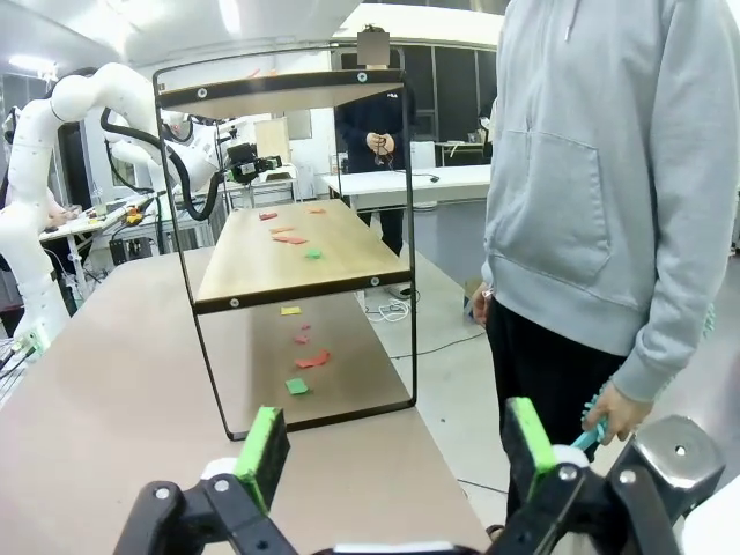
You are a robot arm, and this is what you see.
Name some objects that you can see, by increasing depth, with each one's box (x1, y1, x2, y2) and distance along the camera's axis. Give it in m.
1. green paper piece: [286, 378, 310, 395], 0.488 m
2. red paper piece: [295, 349, 331, 369], 0.554 m
3. white table: [318, 164, 490, 210], 1.922 m
4. white table: [39, 194, 154, 299], 2.126 m
5. white table: [114, 210, 215, 254], 2.144 m
6. white table: [435, 141, 484, 166], 5.528 m

